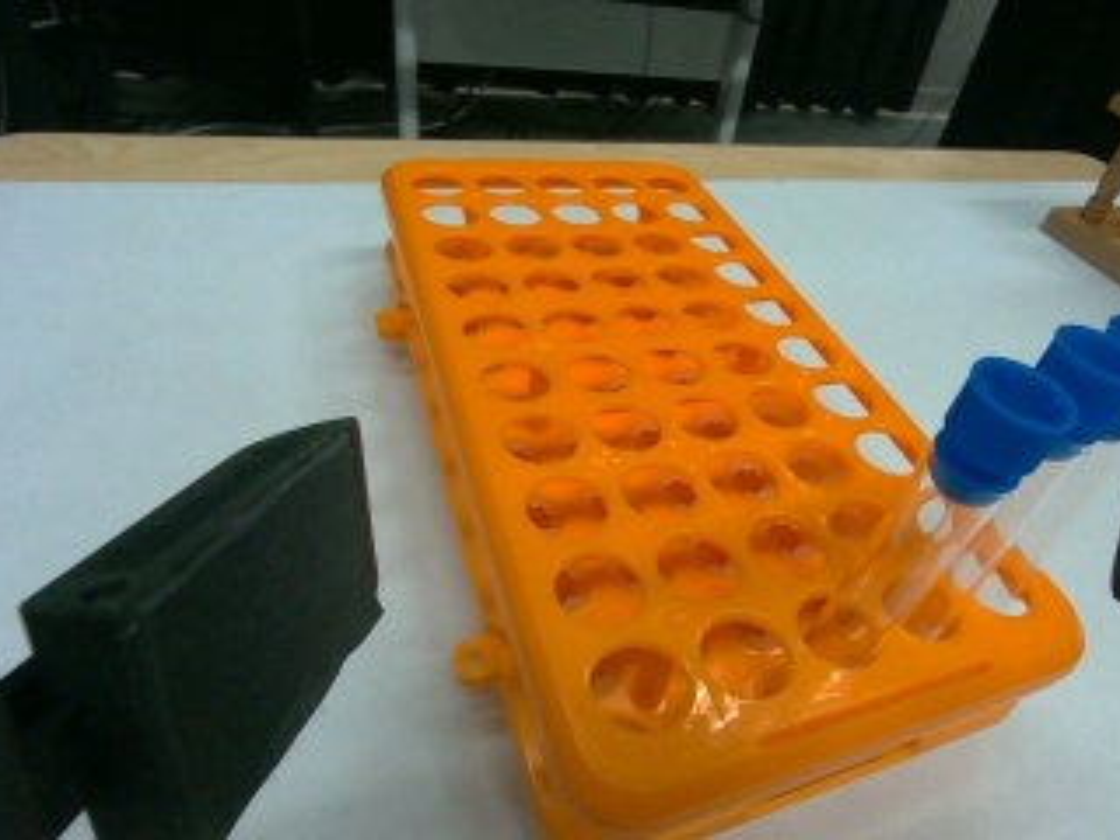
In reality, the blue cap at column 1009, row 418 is 1.5 cm wide.
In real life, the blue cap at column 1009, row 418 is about 2.3 cm long.
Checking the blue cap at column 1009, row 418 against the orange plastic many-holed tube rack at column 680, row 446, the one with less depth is the blue cap.
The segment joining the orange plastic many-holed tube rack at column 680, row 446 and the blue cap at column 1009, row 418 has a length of 9.5 cm.
